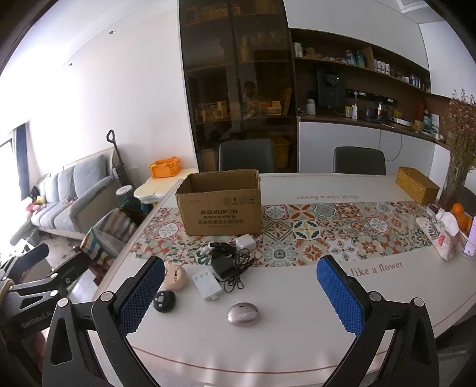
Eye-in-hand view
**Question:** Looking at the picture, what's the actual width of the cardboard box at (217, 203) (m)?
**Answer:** About 0.224 m.

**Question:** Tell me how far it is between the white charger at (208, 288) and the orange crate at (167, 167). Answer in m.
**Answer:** Just about 1.542 m.

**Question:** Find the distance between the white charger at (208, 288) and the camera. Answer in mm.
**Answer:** It's 372 mm away.

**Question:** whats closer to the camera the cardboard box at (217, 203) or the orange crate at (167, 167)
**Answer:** It looks like the cardboard box is nearer.

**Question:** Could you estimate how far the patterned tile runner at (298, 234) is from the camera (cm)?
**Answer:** Approximately 51.7 cm.

